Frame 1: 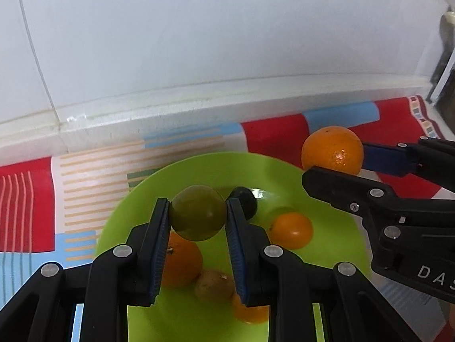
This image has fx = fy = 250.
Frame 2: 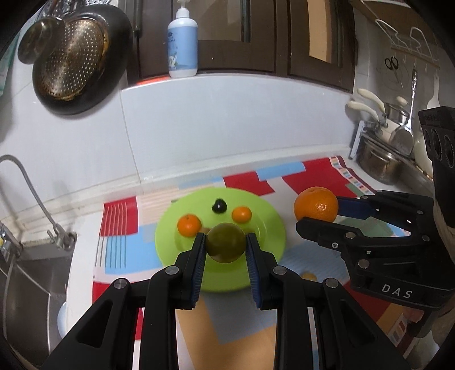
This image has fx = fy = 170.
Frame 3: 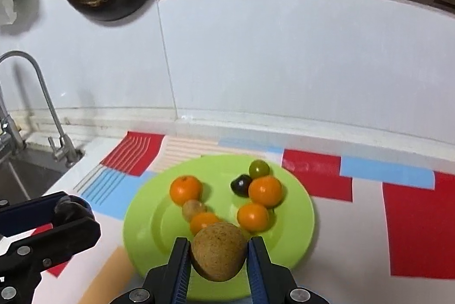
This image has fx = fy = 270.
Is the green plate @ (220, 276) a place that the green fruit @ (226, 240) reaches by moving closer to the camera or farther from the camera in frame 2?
farther
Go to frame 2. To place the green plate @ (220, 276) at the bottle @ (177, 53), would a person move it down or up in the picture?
up
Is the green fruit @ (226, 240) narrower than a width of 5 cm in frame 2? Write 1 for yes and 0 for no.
1
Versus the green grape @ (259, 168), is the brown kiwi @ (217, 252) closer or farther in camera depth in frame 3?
closer
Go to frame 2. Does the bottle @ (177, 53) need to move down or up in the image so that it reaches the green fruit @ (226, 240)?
down
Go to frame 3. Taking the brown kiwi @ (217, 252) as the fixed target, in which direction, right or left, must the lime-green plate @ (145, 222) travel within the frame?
right
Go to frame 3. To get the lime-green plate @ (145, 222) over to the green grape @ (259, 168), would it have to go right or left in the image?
right
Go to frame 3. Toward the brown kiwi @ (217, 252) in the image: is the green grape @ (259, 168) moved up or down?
down
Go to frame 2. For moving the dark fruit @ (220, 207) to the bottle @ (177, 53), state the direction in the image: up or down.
up
